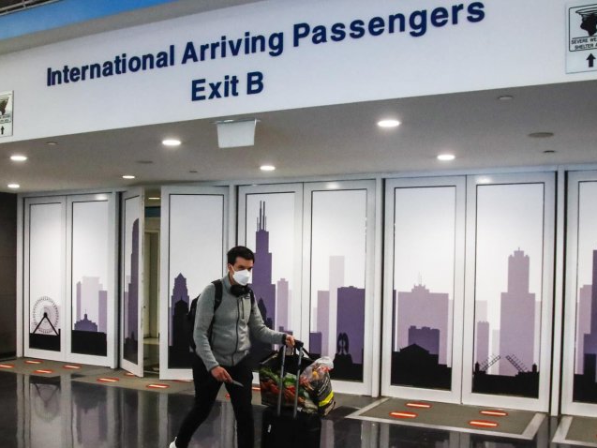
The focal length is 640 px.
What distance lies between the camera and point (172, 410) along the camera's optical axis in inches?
266

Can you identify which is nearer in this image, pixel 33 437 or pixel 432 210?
pixel 33 437

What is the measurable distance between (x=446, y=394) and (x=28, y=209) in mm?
7156

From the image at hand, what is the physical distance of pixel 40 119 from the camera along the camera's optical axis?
5528 mm

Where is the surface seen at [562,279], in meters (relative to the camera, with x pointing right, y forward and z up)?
(2.79, 6.64, -0.59)

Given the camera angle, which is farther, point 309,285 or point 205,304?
point 309,285

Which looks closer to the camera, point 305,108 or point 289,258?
point 305,108

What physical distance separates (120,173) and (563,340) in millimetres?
5399

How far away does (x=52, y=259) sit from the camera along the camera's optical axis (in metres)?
10.1

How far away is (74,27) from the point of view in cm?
511

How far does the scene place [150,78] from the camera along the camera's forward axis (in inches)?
192

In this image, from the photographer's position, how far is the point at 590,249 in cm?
651

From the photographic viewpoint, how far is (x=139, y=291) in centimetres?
875

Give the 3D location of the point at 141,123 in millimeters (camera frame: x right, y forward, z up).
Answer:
(-1185, 4884, 764)

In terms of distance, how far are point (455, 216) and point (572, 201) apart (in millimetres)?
1240

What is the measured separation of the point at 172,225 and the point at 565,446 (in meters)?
5.21

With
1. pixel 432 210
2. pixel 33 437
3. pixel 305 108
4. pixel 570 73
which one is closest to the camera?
pixel 570 73

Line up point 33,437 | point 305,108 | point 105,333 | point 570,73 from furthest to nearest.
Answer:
point 105,333 > point 33,437 > point 305,108 > point 570,73

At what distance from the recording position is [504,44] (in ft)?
11.9

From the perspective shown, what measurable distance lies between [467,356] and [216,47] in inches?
173

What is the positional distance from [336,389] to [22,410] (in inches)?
136

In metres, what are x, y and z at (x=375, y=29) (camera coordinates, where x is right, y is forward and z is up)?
(0.48, 3.98, 1.22)

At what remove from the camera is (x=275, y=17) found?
171 inches
